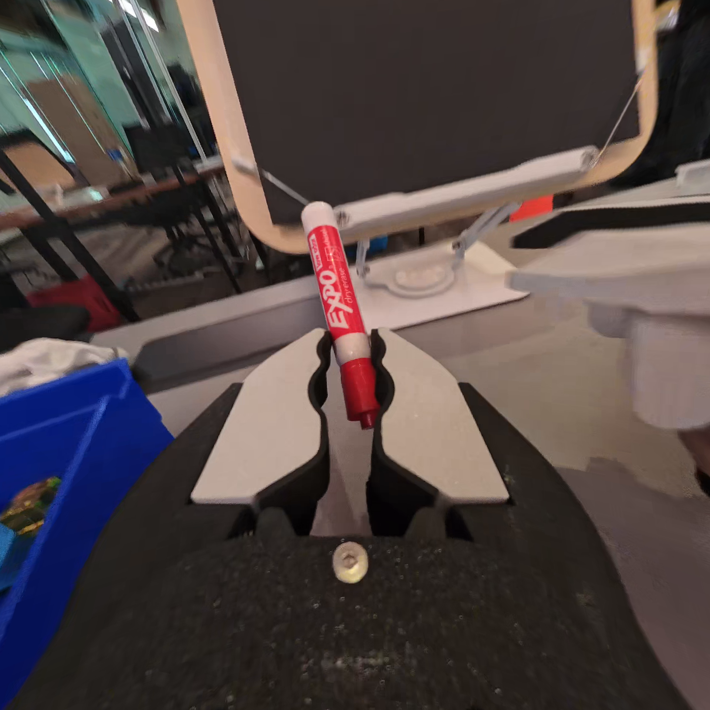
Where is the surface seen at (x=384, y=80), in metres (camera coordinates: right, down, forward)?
(0.021, -0.195, 0.212)

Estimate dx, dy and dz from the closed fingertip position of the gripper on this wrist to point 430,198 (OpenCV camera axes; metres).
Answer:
(0.057, -0.105, 0.075)

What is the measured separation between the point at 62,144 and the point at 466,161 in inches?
249.50

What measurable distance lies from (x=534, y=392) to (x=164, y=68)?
6.298 metres

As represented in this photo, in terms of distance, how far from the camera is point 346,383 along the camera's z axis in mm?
123

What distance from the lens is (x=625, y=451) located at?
191mm

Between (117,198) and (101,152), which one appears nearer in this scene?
(117,198)

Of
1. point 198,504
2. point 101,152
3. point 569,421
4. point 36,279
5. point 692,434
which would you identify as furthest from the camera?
point 101,152

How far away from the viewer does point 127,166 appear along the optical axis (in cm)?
433.5

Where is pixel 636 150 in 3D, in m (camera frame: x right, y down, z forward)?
(0.228, -0.166, 0.241)

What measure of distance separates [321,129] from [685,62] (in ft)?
10.228

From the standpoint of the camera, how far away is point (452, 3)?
0.207 m

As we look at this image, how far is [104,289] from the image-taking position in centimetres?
78.8

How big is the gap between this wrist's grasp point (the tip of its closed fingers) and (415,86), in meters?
0.200

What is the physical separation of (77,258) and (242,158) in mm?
787

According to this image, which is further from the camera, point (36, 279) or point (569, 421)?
point (36, 279)

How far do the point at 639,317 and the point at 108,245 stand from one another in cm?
502.9

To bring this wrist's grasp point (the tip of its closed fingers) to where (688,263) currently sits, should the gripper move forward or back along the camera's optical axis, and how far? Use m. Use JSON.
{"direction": "back", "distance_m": 0.076}

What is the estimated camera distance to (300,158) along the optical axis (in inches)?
8.53

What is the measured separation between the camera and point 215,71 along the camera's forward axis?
0.210 metres

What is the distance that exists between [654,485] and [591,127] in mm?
251

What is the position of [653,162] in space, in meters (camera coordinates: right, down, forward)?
(2.272, -1.460, 2.264)

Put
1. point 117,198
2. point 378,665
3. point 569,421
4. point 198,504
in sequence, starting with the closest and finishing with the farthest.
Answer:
point 378,665, point 198,504, point 569,421, point 117,198

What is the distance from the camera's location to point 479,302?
0.330m

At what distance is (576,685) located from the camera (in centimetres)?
3.8

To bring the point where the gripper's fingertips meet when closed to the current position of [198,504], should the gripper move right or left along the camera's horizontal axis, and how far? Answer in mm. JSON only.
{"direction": "left", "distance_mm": 31}

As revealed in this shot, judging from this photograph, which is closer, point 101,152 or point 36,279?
point 36,279
